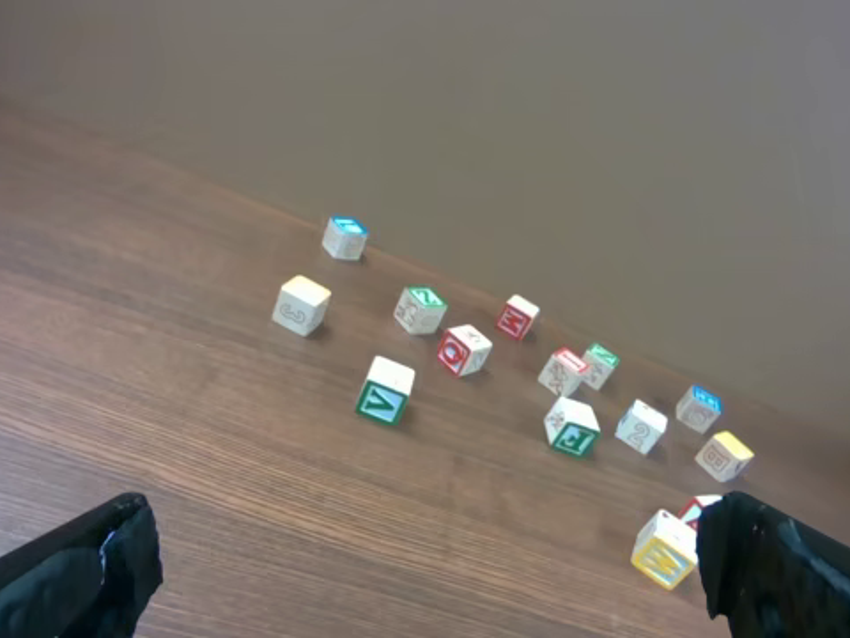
Q: Wedging a spacer between the green-and-white cube at pixel <569, 422> and the cream cube at pixel <301, 303>, should it be placed just left or right of the cream cube at pixel <301, 303> in the image?
(A) left
(B) right
A: B
Q: If a tag for the gripper must sit beside it facing away from the cream cube at pixel <301, 303>, should it go on the gripper's left or right side?
(A) right
(B) left
A: A
